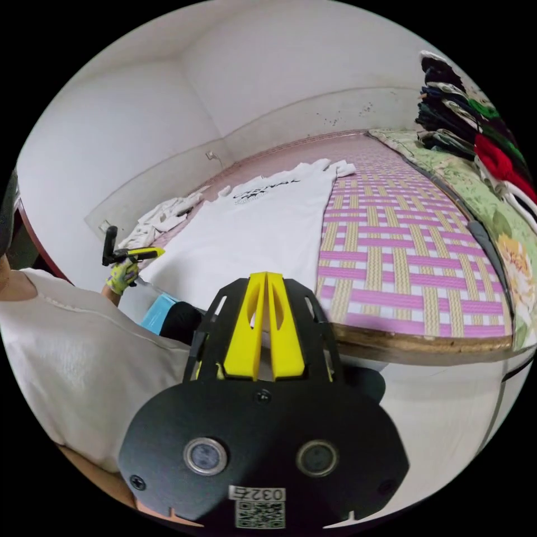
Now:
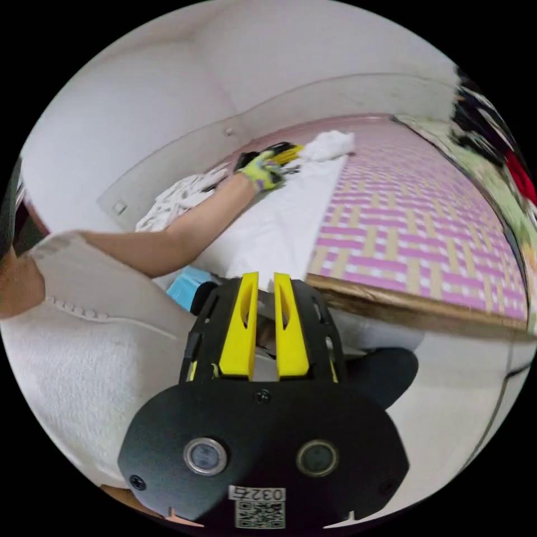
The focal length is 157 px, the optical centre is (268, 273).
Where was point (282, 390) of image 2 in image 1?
on the gripper
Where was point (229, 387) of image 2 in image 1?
on the gripper
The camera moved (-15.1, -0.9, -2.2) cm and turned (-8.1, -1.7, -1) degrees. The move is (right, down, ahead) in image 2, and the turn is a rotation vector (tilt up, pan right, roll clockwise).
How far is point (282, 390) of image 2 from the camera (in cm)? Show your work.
In image 1: it moves with the camera, so can't triangulate
Depth ≈ 4.5 cm
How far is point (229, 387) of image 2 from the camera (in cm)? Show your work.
In image 1: it moves with the camera, so can't triangulate
Depth ≈ 4.6 cm
